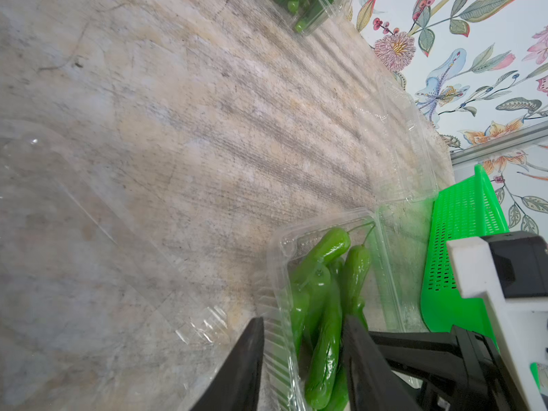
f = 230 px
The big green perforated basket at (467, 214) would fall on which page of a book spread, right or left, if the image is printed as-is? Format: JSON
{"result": "right"}
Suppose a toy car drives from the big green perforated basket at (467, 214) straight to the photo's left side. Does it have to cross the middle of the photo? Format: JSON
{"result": "yes"}
